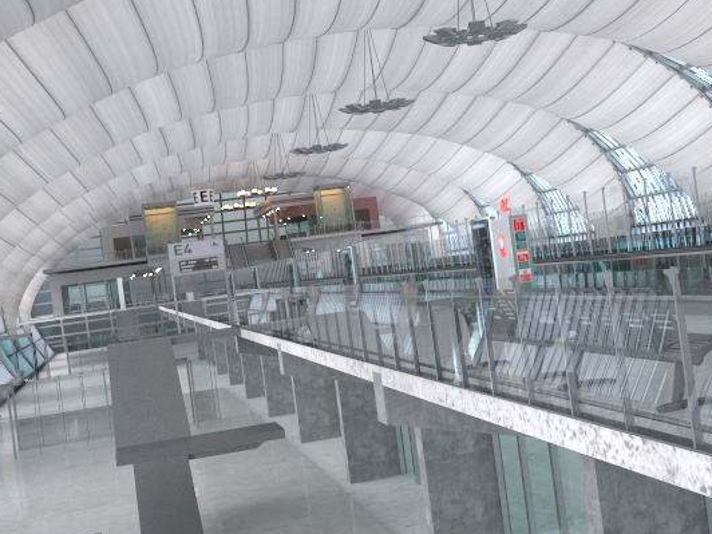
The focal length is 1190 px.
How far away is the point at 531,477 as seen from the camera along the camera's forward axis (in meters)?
23.7

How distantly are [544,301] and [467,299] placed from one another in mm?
2055

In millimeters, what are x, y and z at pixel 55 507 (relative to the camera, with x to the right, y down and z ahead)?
(-9268, 7478, 38448)

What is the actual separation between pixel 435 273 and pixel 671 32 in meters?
29.1

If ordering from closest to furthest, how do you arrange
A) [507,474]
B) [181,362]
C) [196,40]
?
[507,474] → [196,40] → [181,362]

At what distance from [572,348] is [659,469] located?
1.39m

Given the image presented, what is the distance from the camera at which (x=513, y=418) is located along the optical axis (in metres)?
10.1

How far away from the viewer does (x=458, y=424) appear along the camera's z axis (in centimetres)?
1550

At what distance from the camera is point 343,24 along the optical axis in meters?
52.3

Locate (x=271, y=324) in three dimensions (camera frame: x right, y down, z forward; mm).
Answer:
(-1819, 1244, 26204)

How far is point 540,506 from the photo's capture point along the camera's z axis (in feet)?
76.9

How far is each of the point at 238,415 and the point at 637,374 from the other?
50333 mm

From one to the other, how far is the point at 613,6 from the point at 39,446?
104ft

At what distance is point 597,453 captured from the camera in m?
8.26

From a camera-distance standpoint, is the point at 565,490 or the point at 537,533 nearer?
the point at 565,490

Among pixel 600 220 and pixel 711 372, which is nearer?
pixel 711 372

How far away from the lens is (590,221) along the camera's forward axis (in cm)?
2379

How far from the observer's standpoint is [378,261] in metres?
44.4

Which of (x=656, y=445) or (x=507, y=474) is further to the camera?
(x=507, y=474)

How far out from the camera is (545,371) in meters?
9.08

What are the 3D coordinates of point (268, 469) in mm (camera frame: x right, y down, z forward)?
(-2834, 6640, 39851)

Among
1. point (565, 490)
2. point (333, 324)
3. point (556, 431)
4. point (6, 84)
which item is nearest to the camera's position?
point (556, 431)

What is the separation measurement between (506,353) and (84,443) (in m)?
45.5
